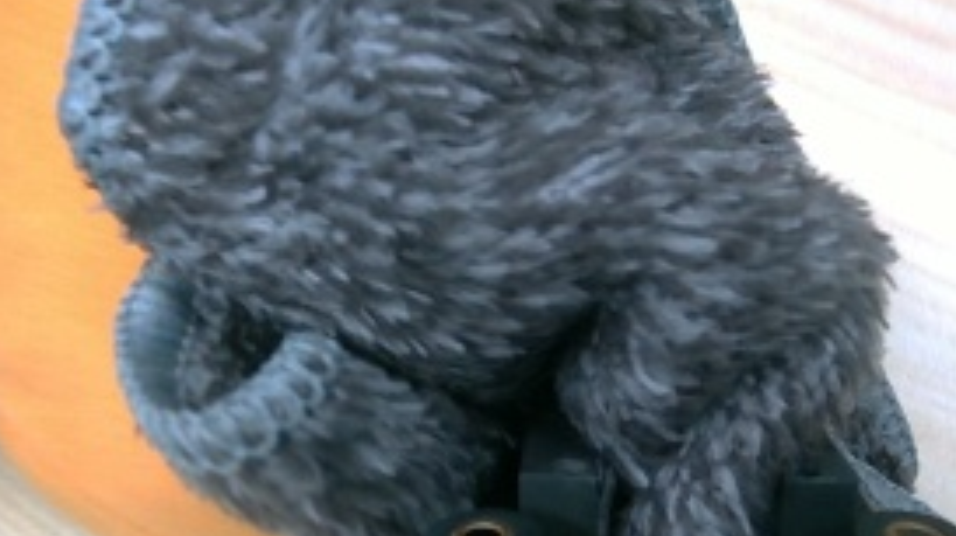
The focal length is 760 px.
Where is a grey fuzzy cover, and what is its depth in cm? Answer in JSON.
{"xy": [474, 204], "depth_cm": 7.1}
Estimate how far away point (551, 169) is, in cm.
7.2
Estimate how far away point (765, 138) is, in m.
0.082
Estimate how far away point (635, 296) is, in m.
0.075
